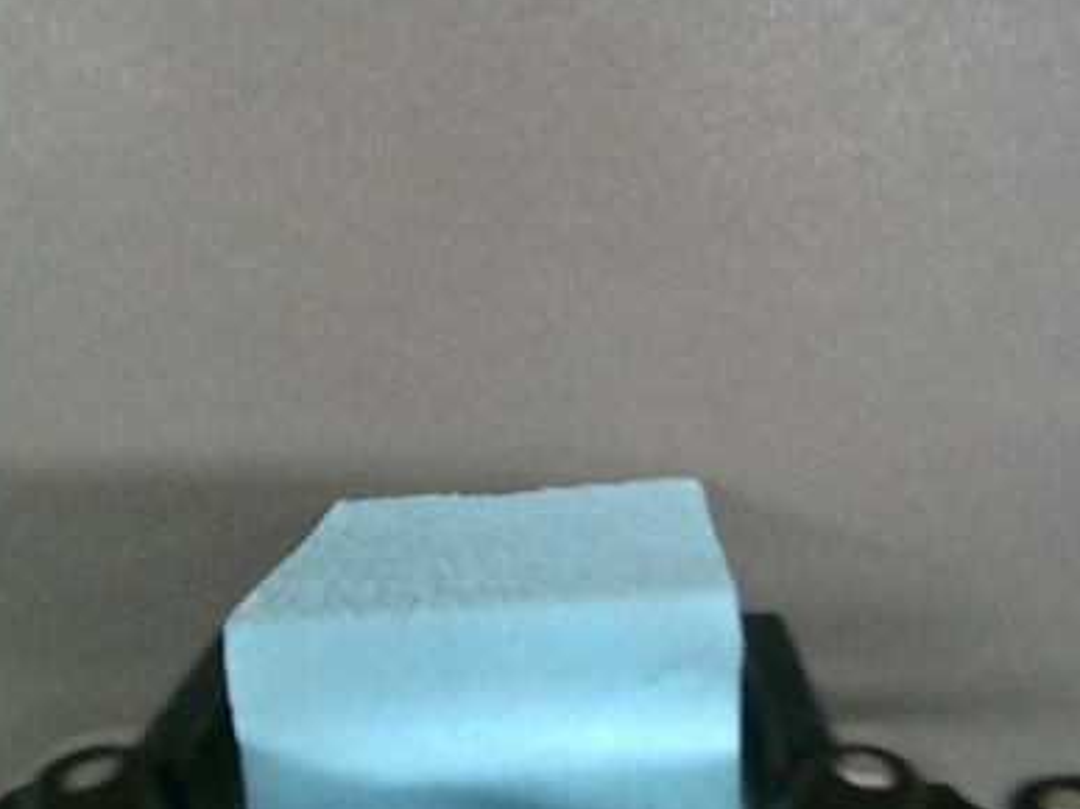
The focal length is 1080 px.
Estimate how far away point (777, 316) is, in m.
0.175
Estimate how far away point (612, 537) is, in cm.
14.8
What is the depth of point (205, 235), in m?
0.175
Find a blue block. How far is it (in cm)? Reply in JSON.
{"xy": [486, 682], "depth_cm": 12.1}
